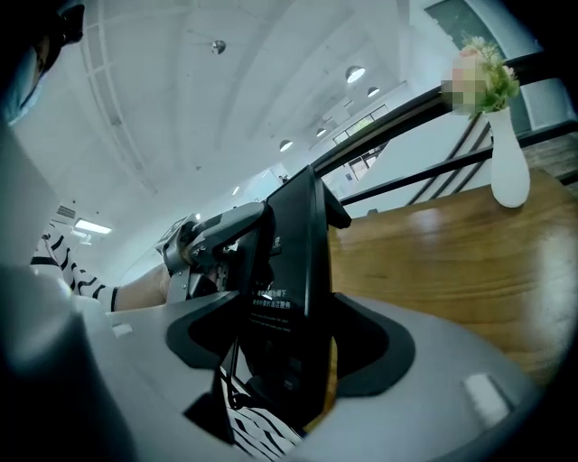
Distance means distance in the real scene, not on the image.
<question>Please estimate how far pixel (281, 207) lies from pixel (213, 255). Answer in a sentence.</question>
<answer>In the real scene, pixel (281, 207) and pixel (213, 255) are separated by 10.0 cm, point to point.</answer>
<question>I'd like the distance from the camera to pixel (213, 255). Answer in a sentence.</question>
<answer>Relative to the camera, pixel (213, 255) sits at a depth of 15.0 cm.</answer>
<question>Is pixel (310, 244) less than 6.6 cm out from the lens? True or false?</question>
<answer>false</answer>
